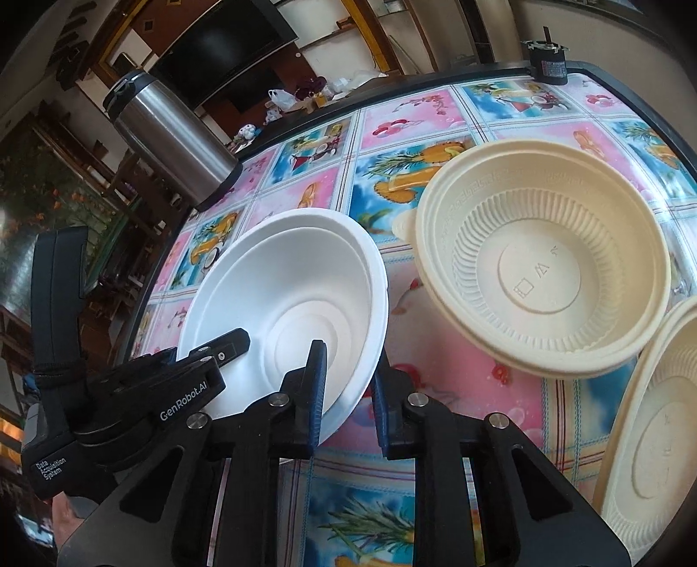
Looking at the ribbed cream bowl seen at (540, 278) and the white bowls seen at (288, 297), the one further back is the white bowls.
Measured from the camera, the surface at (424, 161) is 22.3 cm away.
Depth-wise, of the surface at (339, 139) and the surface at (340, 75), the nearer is the surface at (339, 139).
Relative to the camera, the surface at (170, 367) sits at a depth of 11.2 cm.
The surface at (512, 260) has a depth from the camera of 14.1 cm.
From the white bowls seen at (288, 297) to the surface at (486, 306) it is 13.4 cm.
